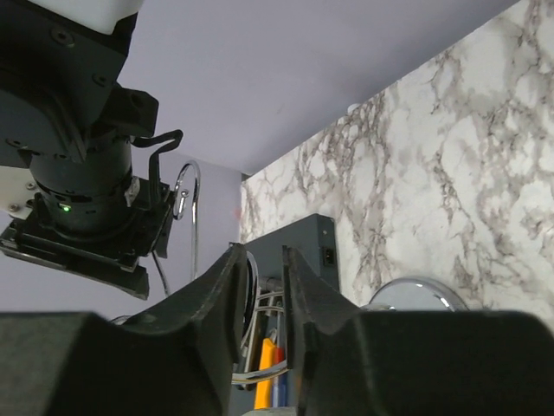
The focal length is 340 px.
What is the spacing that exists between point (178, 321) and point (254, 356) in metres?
0.563

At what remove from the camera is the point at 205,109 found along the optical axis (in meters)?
0.664

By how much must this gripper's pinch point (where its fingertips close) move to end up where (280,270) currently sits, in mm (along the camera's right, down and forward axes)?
(9, 85, 453)

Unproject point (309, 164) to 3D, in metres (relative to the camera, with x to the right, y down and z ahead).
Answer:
(0.059, -0.095, 0.675)

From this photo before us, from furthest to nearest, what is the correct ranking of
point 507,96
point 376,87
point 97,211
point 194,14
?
point 376,87, point 194,14, point 507,96, point 97,211

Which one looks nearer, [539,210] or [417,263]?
[539,210]

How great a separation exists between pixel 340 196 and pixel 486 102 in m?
0.253

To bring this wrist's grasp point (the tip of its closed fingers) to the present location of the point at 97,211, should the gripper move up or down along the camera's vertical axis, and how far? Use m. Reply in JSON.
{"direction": "up", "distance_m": 0.020}

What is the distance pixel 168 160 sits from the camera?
781mm

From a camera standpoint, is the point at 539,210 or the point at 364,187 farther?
the point at 364,187

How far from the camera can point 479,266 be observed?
1.275 feet

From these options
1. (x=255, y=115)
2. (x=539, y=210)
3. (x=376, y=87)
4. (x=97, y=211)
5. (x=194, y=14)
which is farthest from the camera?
(x=255, y=115)

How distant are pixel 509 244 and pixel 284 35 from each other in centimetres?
41.1

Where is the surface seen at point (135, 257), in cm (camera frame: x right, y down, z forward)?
(-10.8, 3.4, 25.2)

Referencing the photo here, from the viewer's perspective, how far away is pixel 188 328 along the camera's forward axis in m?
0.063

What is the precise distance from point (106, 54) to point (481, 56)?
0.481 m

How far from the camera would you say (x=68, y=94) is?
5.18 inches

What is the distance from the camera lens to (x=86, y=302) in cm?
59.8

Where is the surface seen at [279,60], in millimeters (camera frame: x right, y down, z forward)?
(-1, -248, 551)

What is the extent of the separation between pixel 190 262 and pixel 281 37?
480mm

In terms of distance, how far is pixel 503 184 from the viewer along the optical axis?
1.268 ft

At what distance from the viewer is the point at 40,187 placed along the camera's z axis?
8.00 inches

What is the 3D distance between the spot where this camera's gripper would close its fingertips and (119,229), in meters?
0.148

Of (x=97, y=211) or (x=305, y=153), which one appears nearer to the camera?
(x=97, y=211)

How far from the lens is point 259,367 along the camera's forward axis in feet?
1.920

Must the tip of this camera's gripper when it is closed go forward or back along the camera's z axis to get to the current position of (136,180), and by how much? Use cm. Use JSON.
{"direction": "forward", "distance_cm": 9.4}
